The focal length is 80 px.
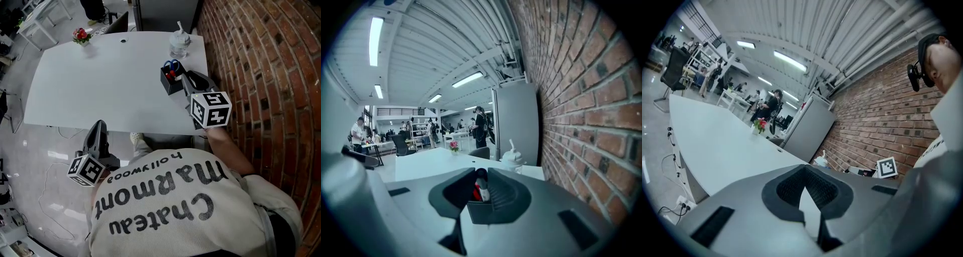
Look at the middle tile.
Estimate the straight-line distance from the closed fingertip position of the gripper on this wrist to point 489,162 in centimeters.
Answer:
50.2

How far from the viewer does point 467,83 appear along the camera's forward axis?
10.241 ft

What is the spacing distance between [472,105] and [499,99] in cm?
392.7

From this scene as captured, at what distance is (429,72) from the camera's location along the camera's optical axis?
1902mm

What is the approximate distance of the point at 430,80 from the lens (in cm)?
234.7

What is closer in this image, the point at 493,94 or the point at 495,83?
the point at 493,94

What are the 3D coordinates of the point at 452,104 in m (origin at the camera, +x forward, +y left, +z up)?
(4.486, 1.850, 1.564)

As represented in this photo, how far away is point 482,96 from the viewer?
4.495 m

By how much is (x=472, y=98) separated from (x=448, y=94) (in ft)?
4.868

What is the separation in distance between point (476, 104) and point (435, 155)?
14.262 ft

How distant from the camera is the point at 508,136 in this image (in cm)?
93.0

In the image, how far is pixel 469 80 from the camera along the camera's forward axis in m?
2.249

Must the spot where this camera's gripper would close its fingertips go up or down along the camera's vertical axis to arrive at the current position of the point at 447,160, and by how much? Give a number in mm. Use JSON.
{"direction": "down", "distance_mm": 229}

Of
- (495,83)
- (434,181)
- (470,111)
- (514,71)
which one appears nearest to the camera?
(434,181)

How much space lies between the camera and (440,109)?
451.8 centimetres

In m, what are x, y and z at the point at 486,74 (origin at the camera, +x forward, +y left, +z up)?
(2.132, -0.136, 1.727)

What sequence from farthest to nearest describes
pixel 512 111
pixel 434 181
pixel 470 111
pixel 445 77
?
pixel 470 111, pixel 445 77, pixel 512 111, pixel 434 181

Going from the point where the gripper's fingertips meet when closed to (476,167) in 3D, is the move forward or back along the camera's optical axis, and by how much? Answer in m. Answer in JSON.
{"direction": "forward", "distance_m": 0.388}

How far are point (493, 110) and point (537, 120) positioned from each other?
1.848 feet

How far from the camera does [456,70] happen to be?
79.84 inches

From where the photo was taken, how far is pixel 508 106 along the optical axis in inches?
35.65

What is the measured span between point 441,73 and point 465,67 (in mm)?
936

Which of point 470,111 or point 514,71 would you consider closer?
point 514,71

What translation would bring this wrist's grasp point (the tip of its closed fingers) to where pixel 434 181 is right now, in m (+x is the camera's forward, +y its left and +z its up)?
(-0.046, 0.042, -0.001)

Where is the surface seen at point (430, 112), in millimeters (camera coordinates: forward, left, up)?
(4399, 3394, 1108)

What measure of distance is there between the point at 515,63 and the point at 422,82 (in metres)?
3.314

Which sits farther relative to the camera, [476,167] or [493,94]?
[493,94]
